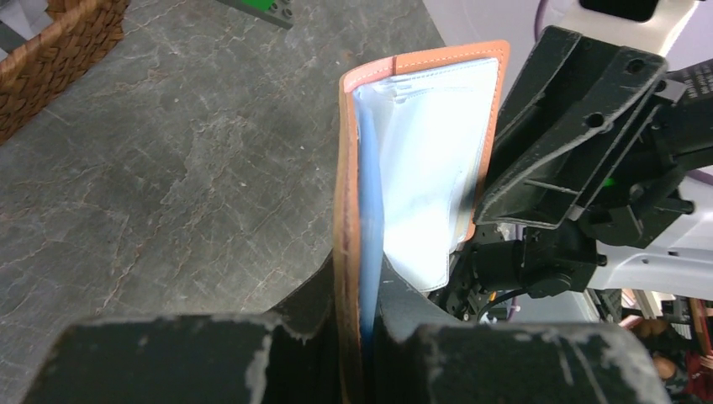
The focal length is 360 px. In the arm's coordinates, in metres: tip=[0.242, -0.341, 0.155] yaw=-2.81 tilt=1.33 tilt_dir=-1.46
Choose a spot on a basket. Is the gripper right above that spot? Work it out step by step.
Basket: at (58, 55)
Where the gripper would land: (216, 286)
Error right in the picture ~ -0.113 m
Error up in the picture ~ 0.087 m
Picture right, in the arm's axes = (cos(yaw), sin(yaw)) = (cos(-2.81), sin(-2.81)) = (-0.946, -0.326)
Picture up, in the arm's axes = (-sin(yaw), cos(yaw)) = (0.326, -0.946)
Move = error right * picture right + error up * picture up = -0.113 * (-0.946, -0.326) + 0.087 * (0.326, -0.946) = (0.135, -0.045) m
New position = tip + move = (0.242, -0.341) + (0.135, -0.045) = (0.377, -0.386) m
Length of the move = sqrt(0.135**2 + (-0.045)**2) = 0.142 m
Lined up (within 0.02 m)? 0.142 >= 0.02, so no
